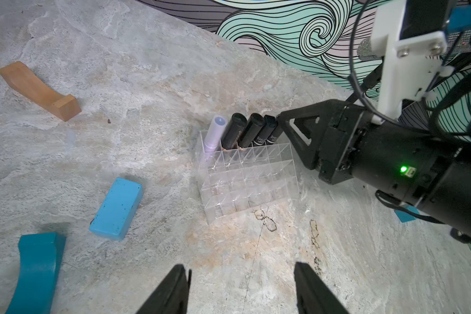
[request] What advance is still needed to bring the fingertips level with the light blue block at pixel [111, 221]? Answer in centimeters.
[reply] 8.3 centimeters forward.
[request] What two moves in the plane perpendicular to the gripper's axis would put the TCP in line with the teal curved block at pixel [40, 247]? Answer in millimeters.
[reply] Go 181 millimeters to the left and 47 millimeters down.
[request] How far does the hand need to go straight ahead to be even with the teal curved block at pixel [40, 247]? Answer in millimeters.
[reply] 55 millimeters from the fingertips.
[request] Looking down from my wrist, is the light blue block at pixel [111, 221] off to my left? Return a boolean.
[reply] true
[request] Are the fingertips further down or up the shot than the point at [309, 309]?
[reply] The fingertips are further up in the shot.
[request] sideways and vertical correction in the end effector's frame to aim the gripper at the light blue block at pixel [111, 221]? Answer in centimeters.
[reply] To center the light blue block at pixel [111, 221] on the tool axis, the gripper moves 13.2 centimeters to the left and 4.3 centimeters down.
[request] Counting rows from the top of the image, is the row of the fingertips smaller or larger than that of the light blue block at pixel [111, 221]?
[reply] The row number is larger for the fingertips.
